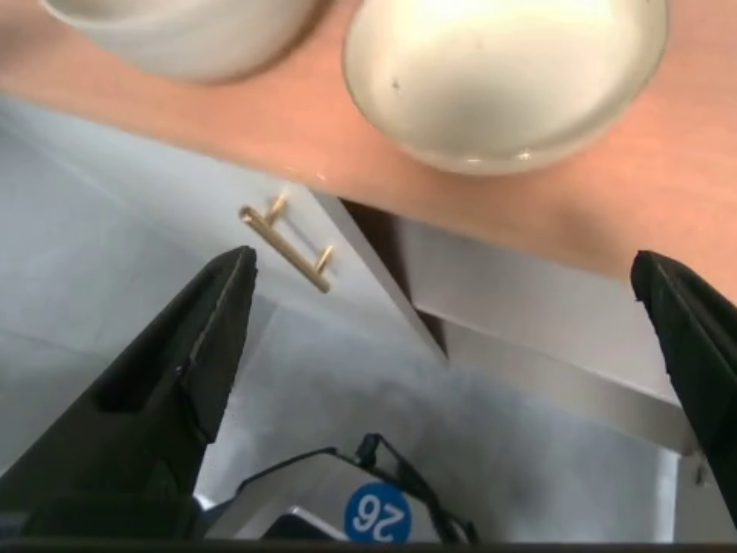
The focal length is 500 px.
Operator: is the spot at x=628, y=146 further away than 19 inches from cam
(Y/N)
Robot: N
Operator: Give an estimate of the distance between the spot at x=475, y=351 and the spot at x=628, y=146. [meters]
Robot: 0.652 meters
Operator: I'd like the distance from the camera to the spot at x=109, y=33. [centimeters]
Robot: 24.5 centimeters
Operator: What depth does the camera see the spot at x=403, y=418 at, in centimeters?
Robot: 94.7 centimeters
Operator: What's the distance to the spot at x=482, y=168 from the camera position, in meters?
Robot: 0.214 meters
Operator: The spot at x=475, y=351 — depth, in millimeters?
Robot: 841 millimeters
